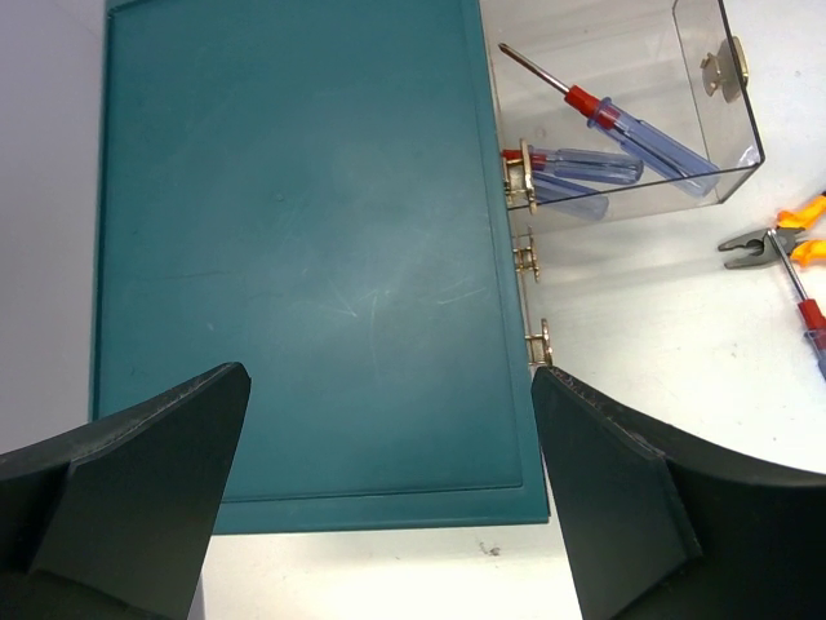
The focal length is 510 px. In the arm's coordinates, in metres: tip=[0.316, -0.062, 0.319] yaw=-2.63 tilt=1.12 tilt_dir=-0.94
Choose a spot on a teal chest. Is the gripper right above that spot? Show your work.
Teal chest: at (297, 258)
Where the gripper would land: (438, 393)
Error right in the picture ≈ -0.071 m
Error up in the picture ≈ 0.068 m
Picture right, in the arm's axes = (cos(yaw), sin(yaw)) = (cos(-2.63), sin(-2.63)) = (-0.872, -0.490)
Picture up, in the arm's axes = (-sin(yaw), cos(yaw)) = (0.490, -0.872)
Move = error right * picture right + error up * picture up = -0.071 * (-0.872, -0.490) + 0.068 * (0.490, -0.872) = (0.095, -0.025) m
New position = tip + move = (0.316, -0.062) + (0.095, -0.025) = (0.411, -0.087) m
Distance to move = sqrt(0.095^2 + (-0.025)^2) = 0.098 m
Lined up (within 0.02 m)? 0.098 >= 0.02, so no
